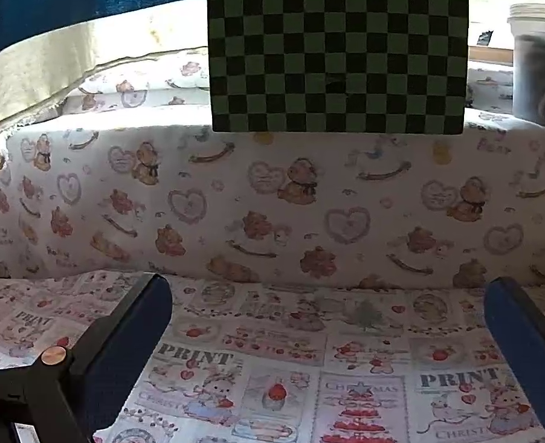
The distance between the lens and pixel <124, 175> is 12.4 inches.
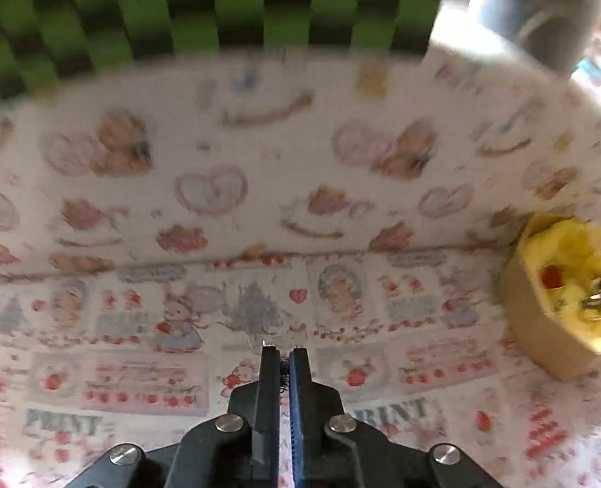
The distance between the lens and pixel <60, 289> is 7.3 inches.
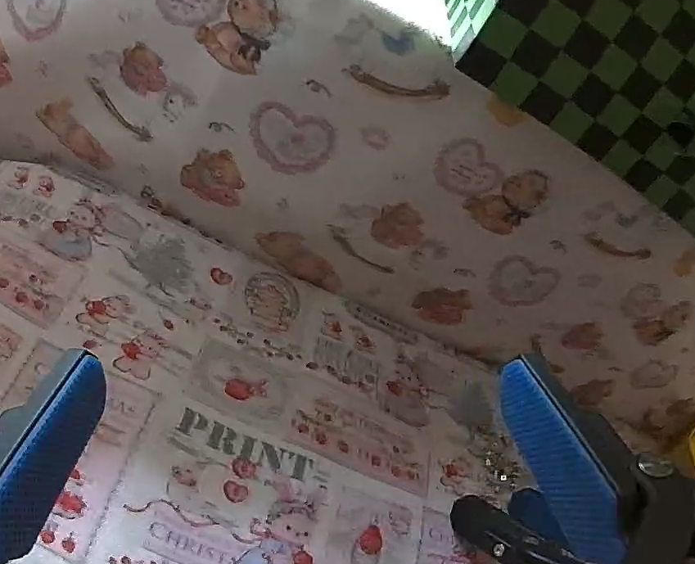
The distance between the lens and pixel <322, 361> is 9.1 inches.
